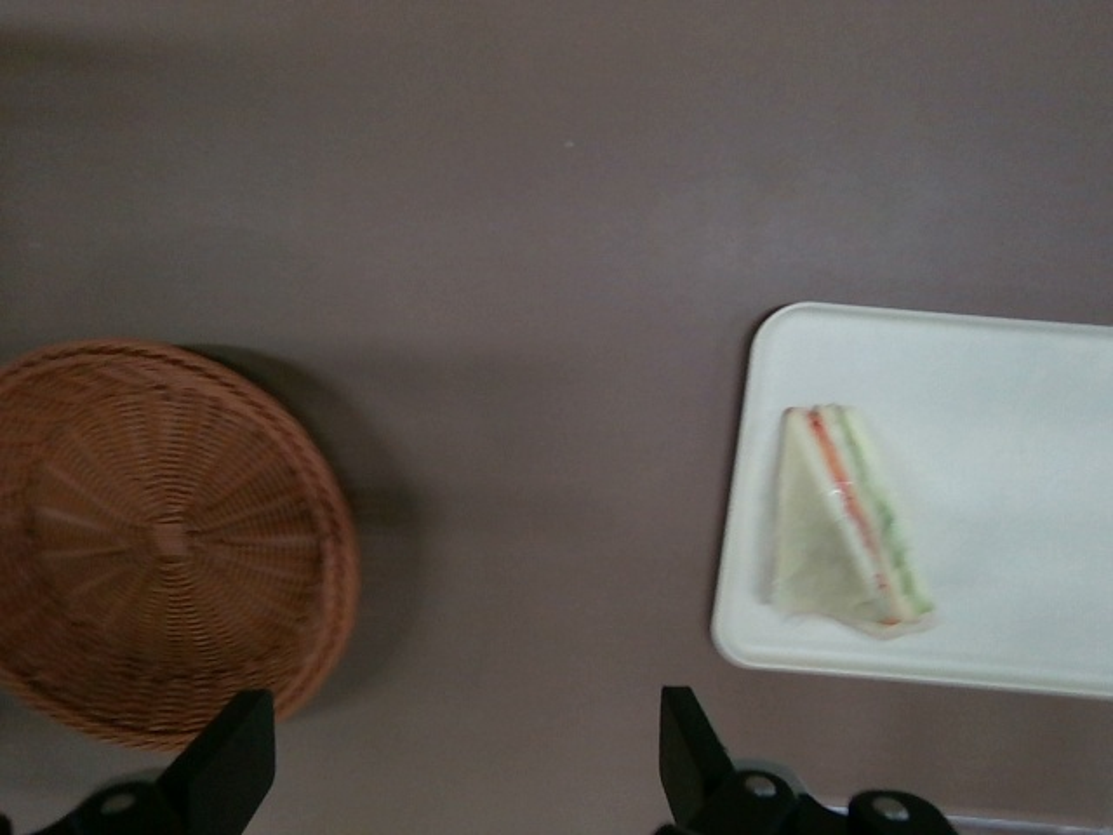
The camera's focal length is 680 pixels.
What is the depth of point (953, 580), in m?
0.485
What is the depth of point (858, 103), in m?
0.424
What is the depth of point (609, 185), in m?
0.439
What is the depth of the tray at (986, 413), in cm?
50.0
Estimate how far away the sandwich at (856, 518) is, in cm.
50.9
